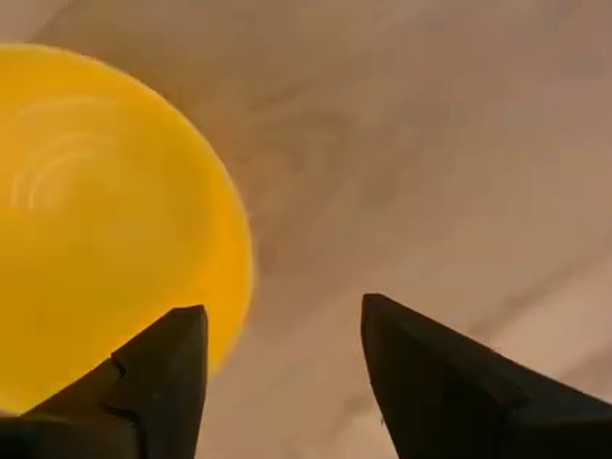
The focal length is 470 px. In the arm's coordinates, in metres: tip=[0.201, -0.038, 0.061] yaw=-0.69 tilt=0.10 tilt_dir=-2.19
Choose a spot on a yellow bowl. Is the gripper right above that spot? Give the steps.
Yellow bowl: pixel (37, 216)
Going straight down, the gripper lands at: (263, 195)
Error right in the picture ~ -0.084 m
Error up in the picture ~ -0.004 m
Picture right, in the arm's axes = (cos(yaw), sin(yaw)) = (cos(-0.69), sin(-0.69)) = (0.771, -0.637)
Picture up, in the arm's axes = (-sin(yaw), cos(yaw)) = (0.637, 0.771)
Move = error right * picture right + error up * picture up = -0.084 * (0.771, -0.637) + (-0.004) * (0.637, 0.771) = (-0.067, 0.050) m
New position = tip + move = (0.201, -0.038) + (-0.067, 0.050) = (0.134, 0.012) m
Distance to move = sqrt((-0.067)**2 + 0.050**2) = 0.084 m
Lined up (within 0.02 m)? 0.084 >= 0.02, so no
